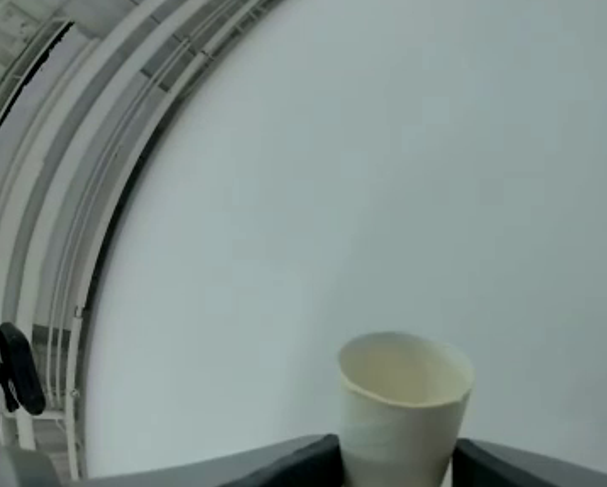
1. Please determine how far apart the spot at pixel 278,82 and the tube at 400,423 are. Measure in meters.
0.74 meters
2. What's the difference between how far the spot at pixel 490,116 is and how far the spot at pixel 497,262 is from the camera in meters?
0.06 meters
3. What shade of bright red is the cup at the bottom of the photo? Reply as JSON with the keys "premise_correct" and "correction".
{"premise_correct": false, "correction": "The cup is not red; it is a pale cream or off-white."}
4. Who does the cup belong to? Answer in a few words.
Can't tell from the photo.
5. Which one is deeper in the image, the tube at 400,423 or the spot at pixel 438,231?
The spot at pixel 438,231
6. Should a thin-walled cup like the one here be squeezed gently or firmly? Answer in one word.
Gently
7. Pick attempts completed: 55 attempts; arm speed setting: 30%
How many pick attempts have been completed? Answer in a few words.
55 attempts
